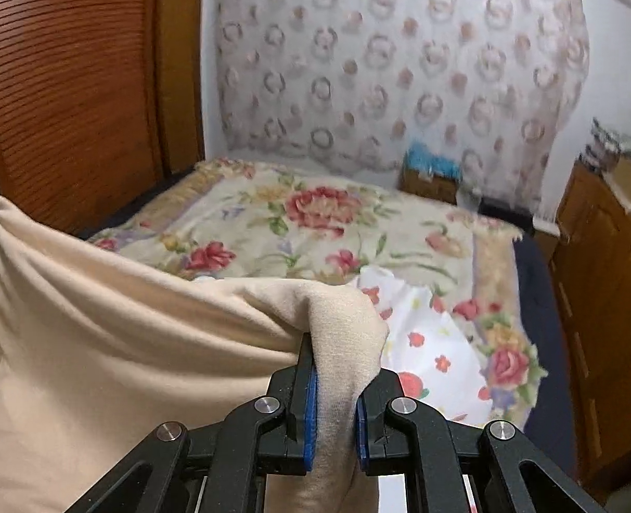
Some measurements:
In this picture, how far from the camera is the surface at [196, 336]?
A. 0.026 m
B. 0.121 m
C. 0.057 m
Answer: B
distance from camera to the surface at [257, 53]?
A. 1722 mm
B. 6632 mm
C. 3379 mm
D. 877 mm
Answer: A
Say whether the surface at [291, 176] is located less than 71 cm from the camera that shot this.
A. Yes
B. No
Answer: B
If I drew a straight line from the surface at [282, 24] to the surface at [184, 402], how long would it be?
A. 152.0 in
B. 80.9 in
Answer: B
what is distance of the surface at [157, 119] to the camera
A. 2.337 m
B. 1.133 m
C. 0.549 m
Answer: B
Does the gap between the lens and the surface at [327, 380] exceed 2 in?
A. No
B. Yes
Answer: B
